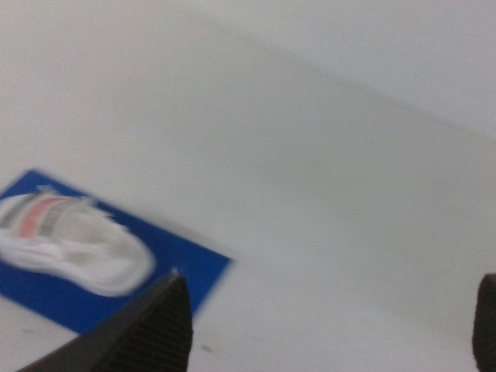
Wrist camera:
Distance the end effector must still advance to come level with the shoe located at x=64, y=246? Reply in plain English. Depth-wise, along the approach, the shoe located at x=64, y=246 lies in front of the fingers by 18.3 cm.
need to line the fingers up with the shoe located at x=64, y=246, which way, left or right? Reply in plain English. Measured against the claw, the shoe located at x=64, y=246 lies left.
